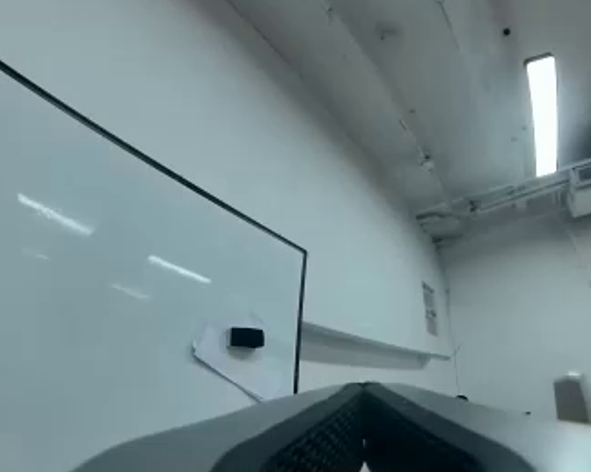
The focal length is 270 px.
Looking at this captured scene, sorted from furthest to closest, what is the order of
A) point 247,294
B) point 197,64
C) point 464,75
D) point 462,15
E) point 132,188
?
point 464,75, point 462,15, point 197,64, point 247,294, point 132,188

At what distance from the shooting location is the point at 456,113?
2113 millimetres

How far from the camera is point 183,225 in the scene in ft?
2.629

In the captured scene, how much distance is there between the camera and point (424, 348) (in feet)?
7.226

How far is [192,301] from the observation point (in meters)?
0.745

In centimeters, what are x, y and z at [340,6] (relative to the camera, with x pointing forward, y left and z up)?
(164.1, -21.7, 162.4)

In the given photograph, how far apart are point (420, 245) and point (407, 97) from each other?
1.698 metres

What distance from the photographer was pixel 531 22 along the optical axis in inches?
50.94

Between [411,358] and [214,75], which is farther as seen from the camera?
[411,358]

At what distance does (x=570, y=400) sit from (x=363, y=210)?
6.667ft

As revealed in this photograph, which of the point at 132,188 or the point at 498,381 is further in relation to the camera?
the point at 498,381

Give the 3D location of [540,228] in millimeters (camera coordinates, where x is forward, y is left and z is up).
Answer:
(2643, -3110, 153)

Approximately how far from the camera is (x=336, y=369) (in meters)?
1.488

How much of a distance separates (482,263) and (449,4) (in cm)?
295.9

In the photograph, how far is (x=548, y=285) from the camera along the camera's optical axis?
2321mm

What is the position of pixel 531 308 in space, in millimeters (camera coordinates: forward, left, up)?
(2352, -2692, -840)

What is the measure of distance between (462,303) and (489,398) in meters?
1.231

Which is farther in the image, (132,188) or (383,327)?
(383,327)

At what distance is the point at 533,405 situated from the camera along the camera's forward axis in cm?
189.7

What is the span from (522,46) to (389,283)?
7.362 feet

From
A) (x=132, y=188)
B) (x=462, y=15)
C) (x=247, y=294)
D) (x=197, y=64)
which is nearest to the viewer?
(x=132, y=188)

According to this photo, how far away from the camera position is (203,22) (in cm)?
134.9

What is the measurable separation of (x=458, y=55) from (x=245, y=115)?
171.4 centimetres
